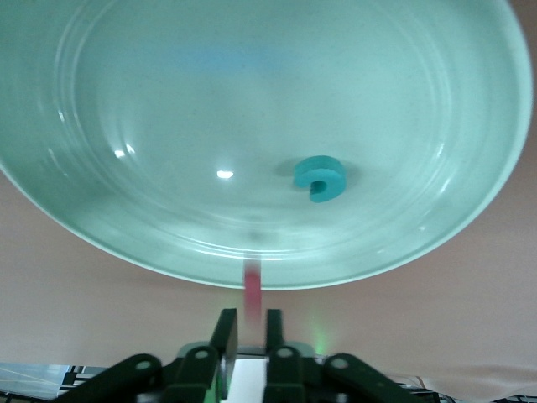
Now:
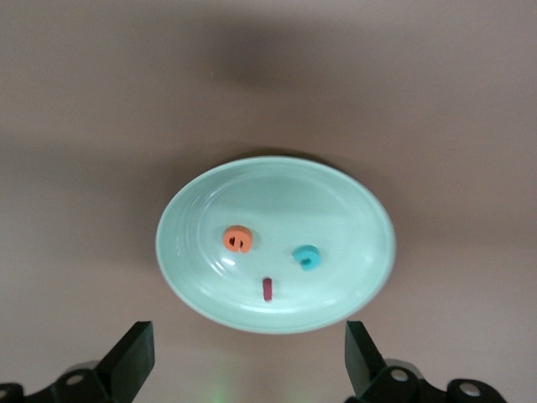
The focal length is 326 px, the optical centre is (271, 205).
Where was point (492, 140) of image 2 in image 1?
out of view
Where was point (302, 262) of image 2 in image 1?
[312, 187]
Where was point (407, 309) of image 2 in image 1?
[487, 247]
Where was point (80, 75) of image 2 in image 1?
out of view
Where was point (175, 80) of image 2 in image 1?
out of view
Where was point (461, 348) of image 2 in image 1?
out of view
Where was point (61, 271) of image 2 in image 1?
out of view
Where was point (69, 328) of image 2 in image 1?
[0, 276]
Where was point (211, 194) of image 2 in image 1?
[77, 49]
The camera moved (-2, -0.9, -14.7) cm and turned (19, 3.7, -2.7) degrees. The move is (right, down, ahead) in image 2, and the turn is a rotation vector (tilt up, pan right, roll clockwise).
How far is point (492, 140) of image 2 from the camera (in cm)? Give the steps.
Same point in image 1: out of view, so can't triangulate
Depth by eye ≈ 23.7 cm
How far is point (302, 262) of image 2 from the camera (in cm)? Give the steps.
Same point in image 1: (312, 187)
Lens distortion: small
Without the rotation = (312, 187) rotated by (-19, -3.7, 2.7) degrees = (290, 299)
Parallax in y = 299 − 262 = 37 px
Pixels from centre = 299 − 205 = 94 px
Depth = (focal length × move down − pixels from centre × move ahead) / parallax = (326 × (-0.9) − 94 × (-14.7)) / 37 = (-293.4 − (-1381.8)) / 37 = 1088.4 / 37 = 29.4 cm
